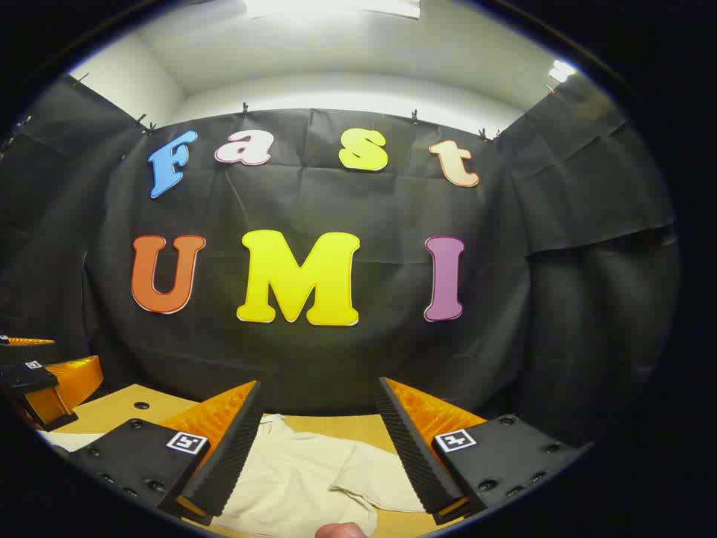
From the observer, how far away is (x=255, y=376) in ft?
1.960

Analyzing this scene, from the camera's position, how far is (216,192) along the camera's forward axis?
68.1cm

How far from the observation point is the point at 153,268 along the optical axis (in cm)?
59.0

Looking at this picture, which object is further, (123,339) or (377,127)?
(377,127)

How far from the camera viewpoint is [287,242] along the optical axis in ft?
2.287

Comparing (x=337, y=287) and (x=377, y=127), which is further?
(x=377, y=127)

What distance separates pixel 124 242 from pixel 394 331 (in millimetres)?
1034

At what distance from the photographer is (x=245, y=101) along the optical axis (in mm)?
801

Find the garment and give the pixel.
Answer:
(290, 479)

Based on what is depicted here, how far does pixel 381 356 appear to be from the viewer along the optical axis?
0.675 m

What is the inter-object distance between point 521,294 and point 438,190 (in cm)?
56.8

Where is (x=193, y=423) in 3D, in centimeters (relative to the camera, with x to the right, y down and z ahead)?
(-6.8, 7.7, 6.5)

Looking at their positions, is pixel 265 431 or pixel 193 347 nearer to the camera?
pixel 265 431

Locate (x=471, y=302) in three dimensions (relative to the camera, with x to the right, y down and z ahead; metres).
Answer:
(0.395, 0.125, 0.760)

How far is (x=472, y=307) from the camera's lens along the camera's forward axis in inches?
29.80

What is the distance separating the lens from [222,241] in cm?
65.9

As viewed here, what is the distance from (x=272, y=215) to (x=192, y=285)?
362mm

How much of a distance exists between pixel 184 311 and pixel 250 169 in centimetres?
59.3
